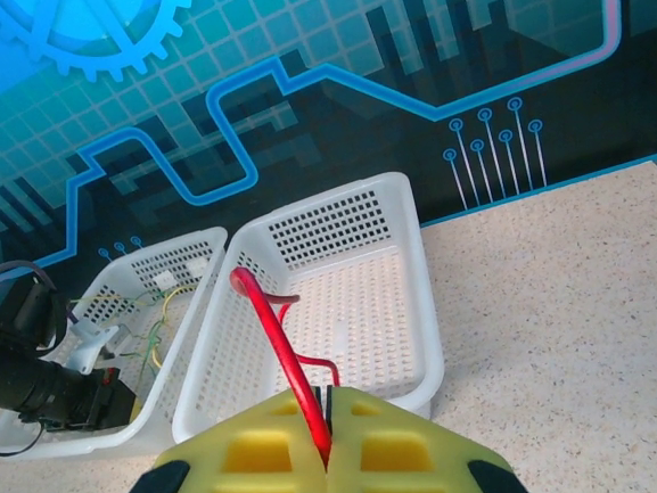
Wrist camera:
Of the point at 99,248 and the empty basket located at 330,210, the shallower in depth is the empty basket located at 330,210.
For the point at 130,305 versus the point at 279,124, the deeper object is the point at 130,305.
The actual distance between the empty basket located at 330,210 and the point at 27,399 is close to 41.4 centimeters.
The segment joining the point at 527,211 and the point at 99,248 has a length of 68.0 centimeters.
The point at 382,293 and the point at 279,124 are 26.1 centimeters apart.
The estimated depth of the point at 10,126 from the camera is 62.2 centimeters.
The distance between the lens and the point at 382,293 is 57.9 centimeters.
